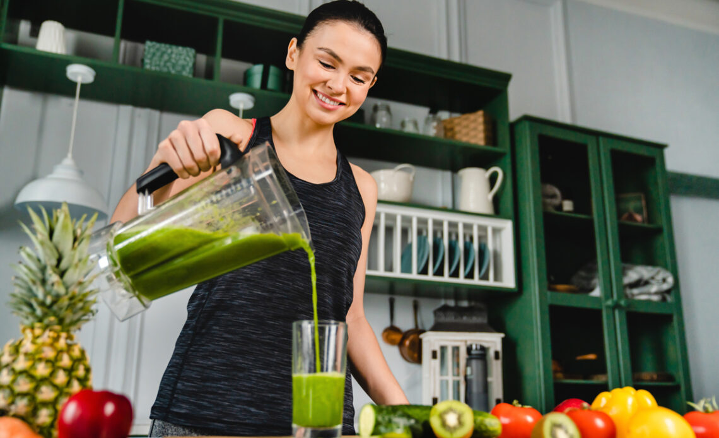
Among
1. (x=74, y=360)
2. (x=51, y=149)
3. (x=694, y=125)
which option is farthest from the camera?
(x=694, y=125)

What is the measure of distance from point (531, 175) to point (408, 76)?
2.48 feet

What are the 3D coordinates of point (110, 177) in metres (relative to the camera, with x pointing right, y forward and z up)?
(-1.04, 2.31, 0.18)

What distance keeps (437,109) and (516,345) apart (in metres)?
1.21

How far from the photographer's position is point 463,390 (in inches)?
94.0

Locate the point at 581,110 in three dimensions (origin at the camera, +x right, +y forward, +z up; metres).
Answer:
(1.38, 3.45, 0.67)

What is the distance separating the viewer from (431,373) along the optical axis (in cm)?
240

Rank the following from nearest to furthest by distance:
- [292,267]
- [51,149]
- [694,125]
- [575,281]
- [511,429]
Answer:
[511,429], [292,267], [51,149], [575,281], [694,125]

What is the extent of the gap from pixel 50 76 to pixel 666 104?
3623 mm

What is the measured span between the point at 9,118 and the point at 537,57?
9.30ft

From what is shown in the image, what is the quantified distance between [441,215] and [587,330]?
107 centimetres

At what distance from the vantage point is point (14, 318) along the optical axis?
207cm

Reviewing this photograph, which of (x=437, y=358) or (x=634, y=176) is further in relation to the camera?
(x=634, y=176)

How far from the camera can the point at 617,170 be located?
3.06 m

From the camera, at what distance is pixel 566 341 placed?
2.89 metres

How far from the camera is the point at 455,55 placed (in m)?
3.11

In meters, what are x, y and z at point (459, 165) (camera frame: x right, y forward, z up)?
(0.52, 2.88, 0.28)

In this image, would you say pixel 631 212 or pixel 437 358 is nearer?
pixel 437 358

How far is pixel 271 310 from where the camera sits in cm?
103

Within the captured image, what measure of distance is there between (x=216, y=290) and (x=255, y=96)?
1451 millimetres

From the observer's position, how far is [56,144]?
226 centimetres

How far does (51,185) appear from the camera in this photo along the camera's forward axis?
1.99m

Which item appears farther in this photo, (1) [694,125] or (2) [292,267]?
(1) [694,125]
